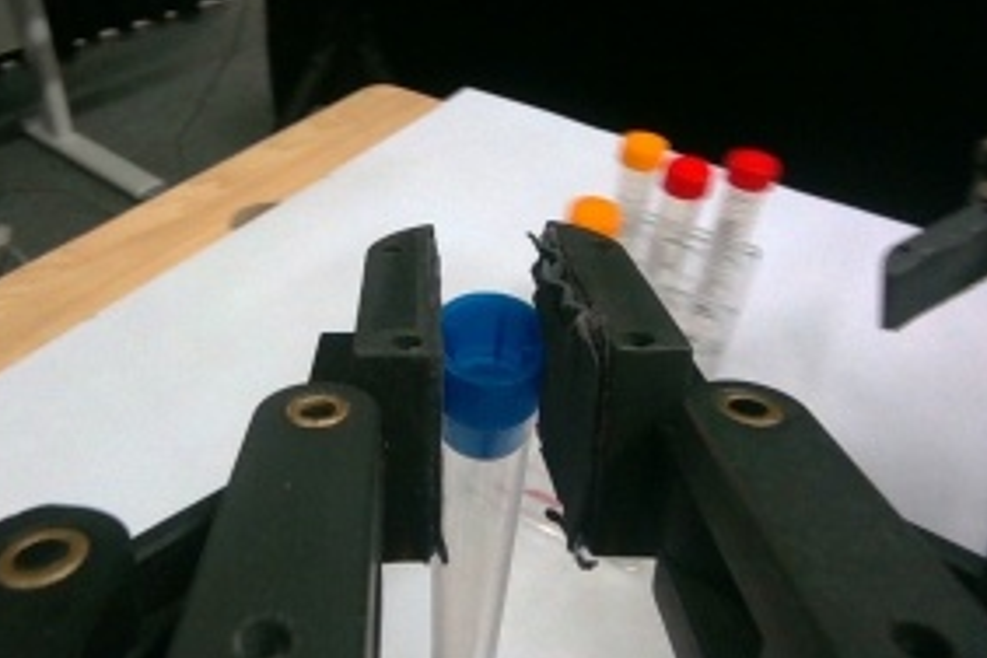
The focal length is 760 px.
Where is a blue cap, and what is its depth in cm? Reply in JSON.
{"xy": [491, 323], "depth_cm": 9.2}
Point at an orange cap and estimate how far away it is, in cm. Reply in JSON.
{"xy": [593, 208], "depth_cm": 30.6}
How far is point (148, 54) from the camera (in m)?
2.345
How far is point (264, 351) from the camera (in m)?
0.406
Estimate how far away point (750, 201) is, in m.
0.339
